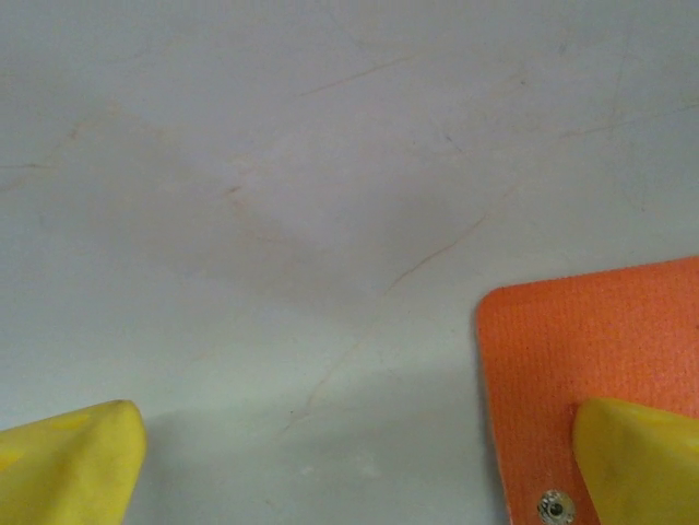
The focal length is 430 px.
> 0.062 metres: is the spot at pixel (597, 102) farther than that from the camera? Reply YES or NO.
YES.
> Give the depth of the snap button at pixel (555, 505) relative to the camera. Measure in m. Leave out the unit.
0.099
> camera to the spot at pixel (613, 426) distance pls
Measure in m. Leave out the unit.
0.080
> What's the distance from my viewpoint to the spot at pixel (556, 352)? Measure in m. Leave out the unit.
0.099
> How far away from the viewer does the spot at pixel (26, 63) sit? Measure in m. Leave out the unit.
0.104
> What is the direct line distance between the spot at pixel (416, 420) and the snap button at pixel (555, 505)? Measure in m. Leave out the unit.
0.037
